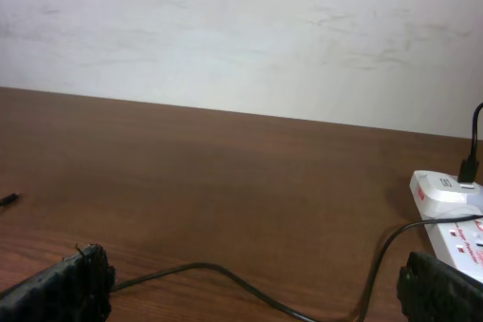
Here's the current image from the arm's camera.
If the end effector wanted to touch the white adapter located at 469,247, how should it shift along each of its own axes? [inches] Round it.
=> 8 right, 6 down and 6 forward
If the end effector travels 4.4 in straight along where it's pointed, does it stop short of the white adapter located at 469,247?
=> yes
